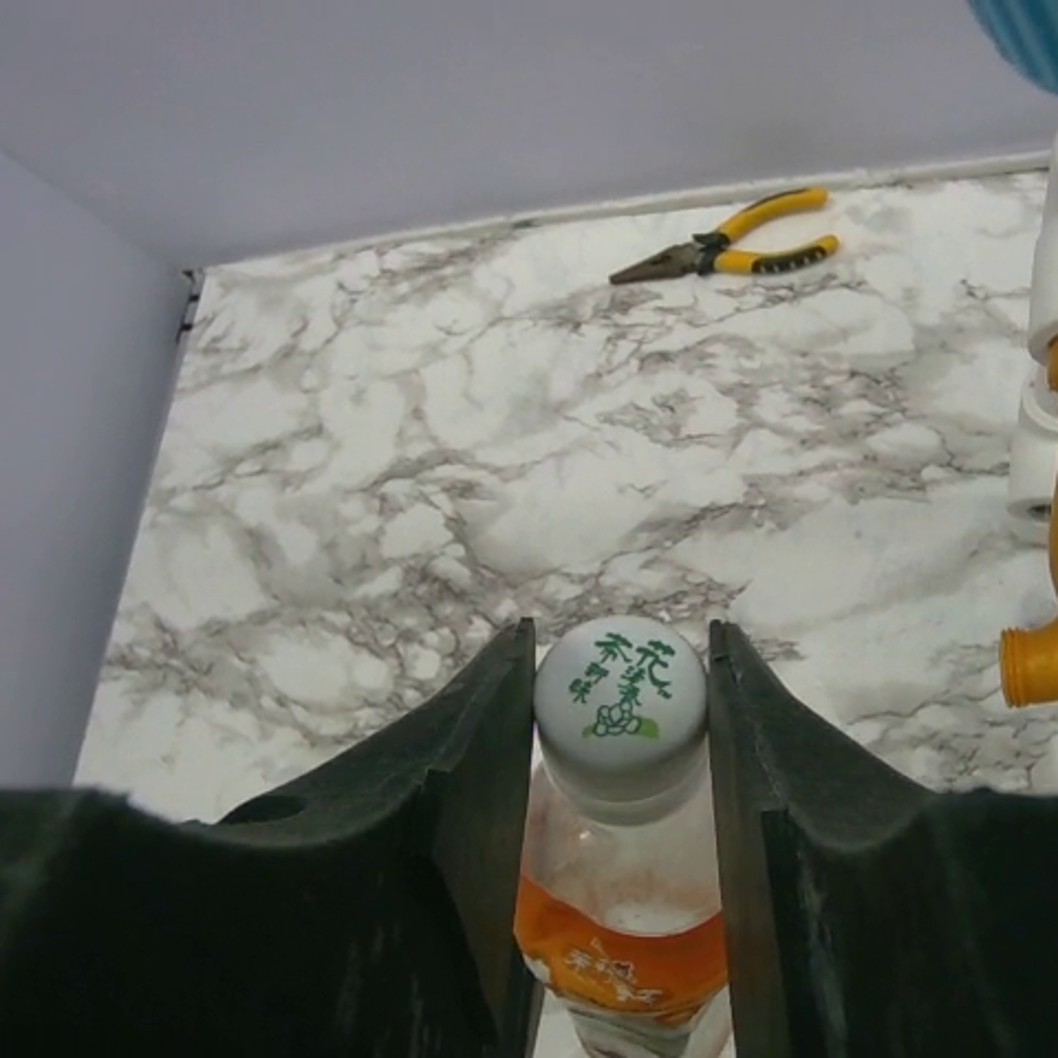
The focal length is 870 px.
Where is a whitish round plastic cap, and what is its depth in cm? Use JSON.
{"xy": [620, 684], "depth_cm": 13.7}
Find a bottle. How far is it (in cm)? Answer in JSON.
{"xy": [620, 935], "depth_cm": 16.8}
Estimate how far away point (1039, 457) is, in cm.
35.1
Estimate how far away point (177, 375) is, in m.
0.752
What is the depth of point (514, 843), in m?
0.114
